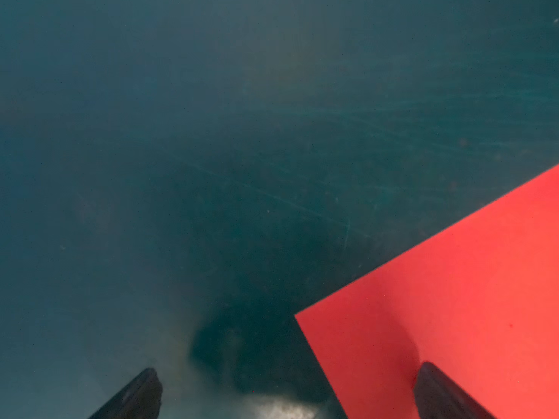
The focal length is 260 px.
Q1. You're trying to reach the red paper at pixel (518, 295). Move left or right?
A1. Right

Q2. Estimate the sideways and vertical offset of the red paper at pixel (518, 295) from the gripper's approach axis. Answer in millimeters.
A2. 84 mm to the right; 24 mm up

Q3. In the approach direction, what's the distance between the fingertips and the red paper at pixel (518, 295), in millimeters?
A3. 8 mm

